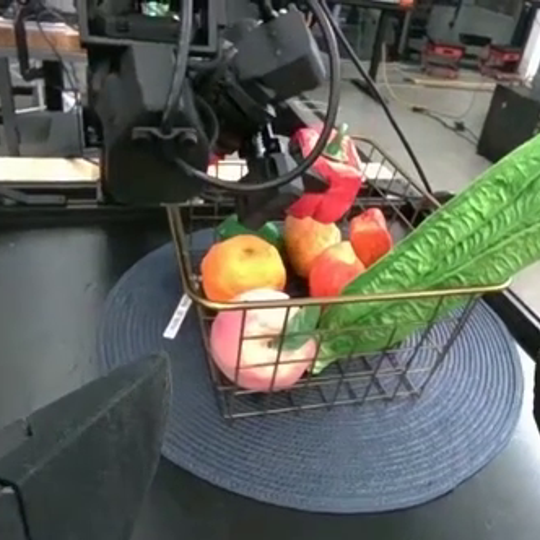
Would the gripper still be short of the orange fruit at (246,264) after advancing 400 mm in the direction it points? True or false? false
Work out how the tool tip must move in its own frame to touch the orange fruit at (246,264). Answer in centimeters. 6.5 cm left; 7.9 cm down; 31.7 cm forward
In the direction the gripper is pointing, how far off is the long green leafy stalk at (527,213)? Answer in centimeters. approx. 20.5 cm
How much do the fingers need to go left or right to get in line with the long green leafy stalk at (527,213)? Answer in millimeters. 114 mm right
